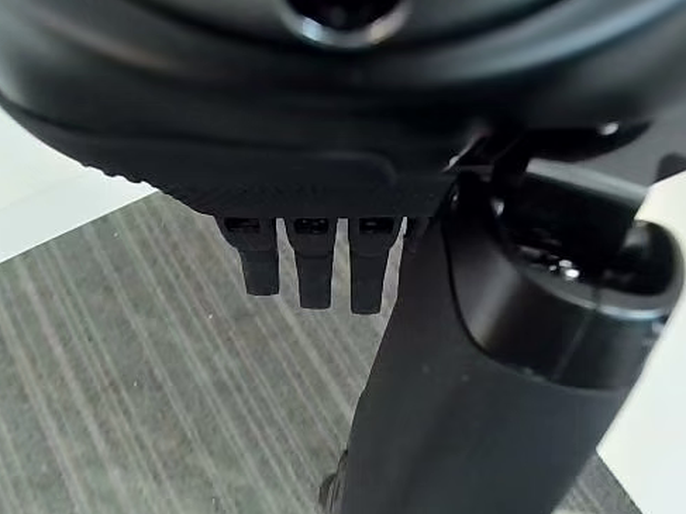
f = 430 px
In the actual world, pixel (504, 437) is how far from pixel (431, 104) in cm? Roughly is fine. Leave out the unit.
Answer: 5
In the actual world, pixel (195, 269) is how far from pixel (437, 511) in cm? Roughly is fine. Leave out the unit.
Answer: 61
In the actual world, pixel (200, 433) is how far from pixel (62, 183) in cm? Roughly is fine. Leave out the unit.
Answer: 38
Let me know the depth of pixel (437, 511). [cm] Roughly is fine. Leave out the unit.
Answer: 7
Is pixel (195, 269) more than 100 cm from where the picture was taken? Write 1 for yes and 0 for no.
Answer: 0
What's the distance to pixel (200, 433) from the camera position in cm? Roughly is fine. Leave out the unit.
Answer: 55
